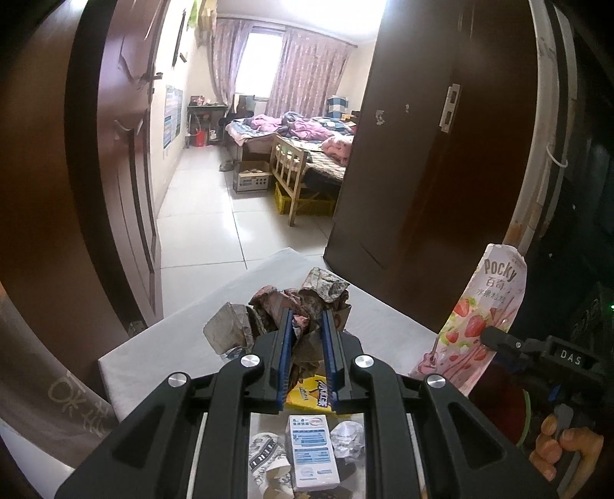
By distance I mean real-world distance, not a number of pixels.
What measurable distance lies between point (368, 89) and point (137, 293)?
1.162 meters

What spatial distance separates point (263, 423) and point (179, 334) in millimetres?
205

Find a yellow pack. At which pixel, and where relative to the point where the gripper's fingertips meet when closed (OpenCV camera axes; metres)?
(307,395), offset (-0.003, 0.155, 0.160)

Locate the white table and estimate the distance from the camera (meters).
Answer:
[161,346], 0.322 meters

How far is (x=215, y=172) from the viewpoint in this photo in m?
2.355

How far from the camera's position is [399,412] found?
0.050 metres

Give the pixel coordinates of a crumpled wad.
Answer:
[276,311]

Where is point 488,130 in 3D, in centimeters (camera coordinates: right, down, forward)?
(37.8, -27.3, 33.4)

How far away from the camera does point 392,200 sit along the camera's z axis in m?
0.835

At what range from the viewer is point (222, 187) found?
2.060 m

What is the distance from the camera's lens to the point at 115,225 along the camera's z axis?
0.389 m

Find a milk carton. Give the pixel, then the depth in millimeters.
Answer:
[312, 457], 201 millimeters

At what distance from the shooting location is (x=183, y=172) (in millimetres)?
2290

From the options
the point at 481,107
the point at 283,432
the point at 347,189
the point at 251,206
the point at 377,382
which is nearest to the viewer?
the point at 377,382

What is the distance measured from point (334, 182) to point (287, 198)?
0.378 m

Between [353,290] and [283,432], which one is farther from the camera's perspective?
[353,290]

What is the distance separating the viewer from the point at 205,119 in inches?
131.78

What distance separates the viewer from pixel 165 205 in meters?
1.623

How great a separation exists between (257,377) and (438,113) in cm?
80.7

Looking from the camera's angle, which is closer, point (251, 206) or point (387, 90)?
point (387, 90)

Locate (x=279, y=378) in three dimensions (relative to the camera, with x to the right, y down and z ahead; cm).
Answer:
(-1.0, 3.8, 6.9)
